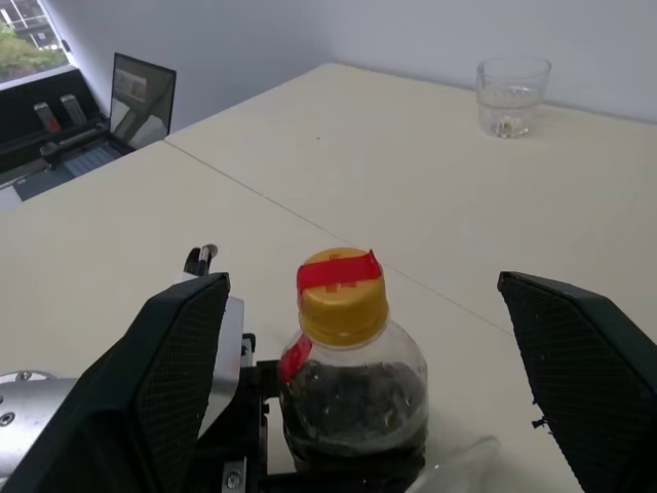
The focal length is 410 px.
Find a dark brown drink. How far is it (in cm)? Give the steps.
Position in the image: (355, 407)
Opposite edges: (345, 247), (358, 456)
Span in the image = sqrt((358 - 345)**2 + (456 - 247)**2) = 209 px
Physical span ~ 7.7 cm
Depth = focal length * physical span / span in the image = 410 * 7.7 / 209 = 15.1 cm
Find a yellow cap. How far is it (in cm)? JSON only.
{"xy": [343, 293], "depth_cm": 12.2}
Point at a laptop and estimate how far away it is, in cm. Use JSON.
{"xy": [140, 98], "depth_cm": 99.3}
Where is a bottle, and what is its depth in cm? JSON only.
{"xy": [349, 380], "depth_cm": 13.9}
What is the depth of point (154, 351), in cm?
6.3
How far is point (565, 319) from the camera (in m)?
0.077
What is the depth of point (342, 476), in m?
0.150
